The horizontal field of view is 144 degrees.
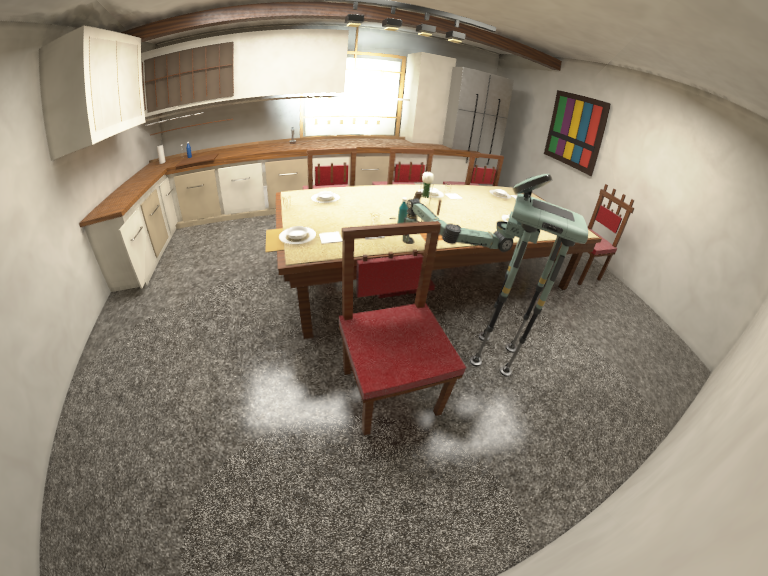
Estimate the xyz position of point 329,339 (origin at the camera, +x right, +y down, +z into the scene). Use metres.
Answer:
(-0.421, 0.398, 2.307)

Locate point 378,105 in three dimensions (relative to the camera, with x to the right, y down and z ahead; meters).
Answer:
(-0.096, -3.181, 4.665)

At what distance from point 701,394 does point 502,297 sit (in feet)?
8.090

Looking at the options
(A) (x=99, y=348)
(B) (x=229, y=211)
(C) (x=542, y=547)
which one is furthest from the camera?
(B) (x=229, y=211)

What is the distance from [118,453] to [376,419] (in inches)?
70.86

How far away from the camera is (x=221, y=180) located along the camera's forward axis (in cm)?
350.1

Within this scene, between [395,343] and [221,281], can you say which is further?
[221,281]

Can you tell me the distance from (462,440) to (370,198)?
2.114m

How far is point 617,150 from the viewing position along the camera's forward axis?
3064 mm

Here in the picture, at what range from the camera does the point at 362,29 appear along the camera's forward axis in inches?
151.42

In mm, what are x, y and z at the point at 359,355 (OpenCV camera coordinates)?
(-127, 349, 1549)

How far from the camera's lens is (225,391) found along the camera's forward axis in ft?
5.957

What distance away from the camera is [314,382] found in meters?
1.978

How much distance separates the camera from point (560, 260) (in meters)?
1.503

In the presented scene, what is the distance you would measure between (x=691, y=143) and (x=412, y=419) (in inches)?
168.20

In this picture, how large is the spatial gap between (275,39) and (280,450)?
14.612ft

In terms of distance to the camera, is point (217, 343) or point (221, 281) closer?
point (217, 343)

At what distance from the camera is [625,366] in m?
2.195

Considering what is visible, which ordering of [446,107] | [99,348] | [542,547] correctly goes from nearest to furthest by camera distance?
[542,547] → [99,348] → [446,107]

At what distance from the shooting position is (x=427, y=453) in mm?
1624

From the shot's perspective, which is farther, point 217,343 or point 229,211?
point 229,211

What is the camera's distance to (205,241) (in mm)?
3358

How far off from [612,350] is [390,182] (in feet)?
9.744
